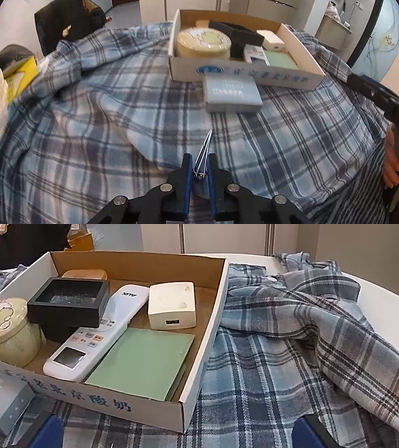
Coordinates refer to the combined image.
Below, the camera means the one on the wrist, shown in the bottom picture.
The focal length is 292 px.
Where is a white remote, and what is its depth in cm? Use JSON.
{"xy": [91, 342], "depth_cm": 24.9}
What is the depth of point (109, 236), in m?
2.498
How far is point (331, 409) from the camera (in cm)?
19.3
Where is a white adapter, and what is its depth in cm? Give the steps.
Location: (172, 305)
Endpoints: (148, 307), (195, 305)
Span in the image = sqrt((195 - 148)^2 + (307 - 305)^2) = 47 px
True span ≈ 4.5 cm
Depth = focal length * true span / span in the image = 292 * 4.5 / 47 = 28.0 cm
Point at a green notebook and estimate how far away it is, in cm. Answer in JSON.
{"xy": [141, 363], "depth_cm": 24.1}
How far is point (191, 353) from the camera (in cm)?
25.2
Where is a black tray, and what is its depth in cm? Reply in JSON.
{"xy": [69, 302], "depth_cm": 25.6}
